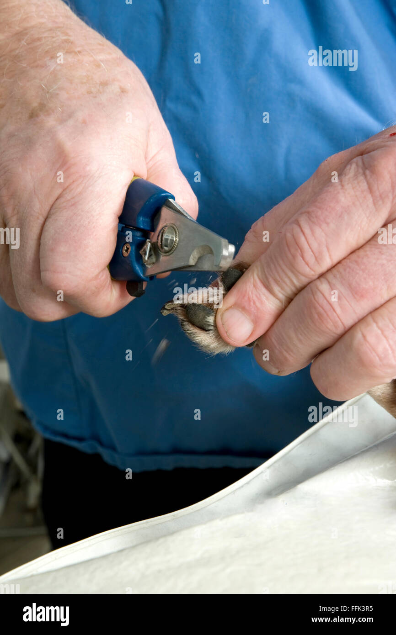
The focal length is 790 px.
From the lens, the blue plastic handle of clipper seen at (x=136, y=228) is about 29 centimetres away.
